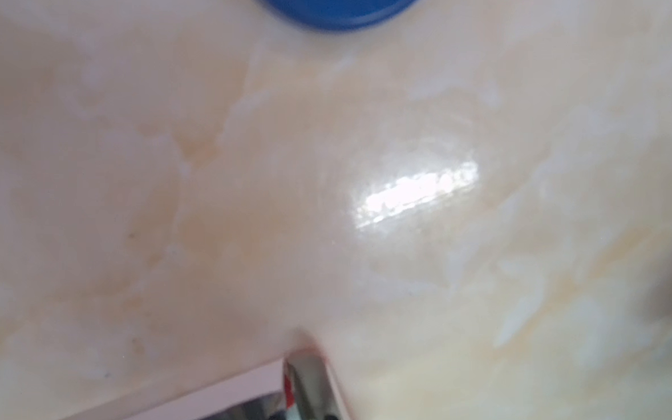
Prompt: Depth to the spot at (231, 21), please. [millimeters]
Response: 60

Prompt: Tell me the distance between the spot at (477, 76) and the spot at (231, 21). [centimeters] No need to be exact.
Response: 4

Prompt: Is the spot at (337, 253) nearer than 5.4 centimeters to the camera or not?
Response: no

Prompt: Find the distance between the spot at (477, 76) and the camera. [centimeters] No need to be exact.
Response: 7

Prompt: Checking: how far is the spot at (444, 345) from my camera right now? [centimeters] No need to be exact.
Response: 10

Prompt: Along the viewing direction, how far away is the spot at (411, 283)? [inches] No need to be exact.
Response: 4

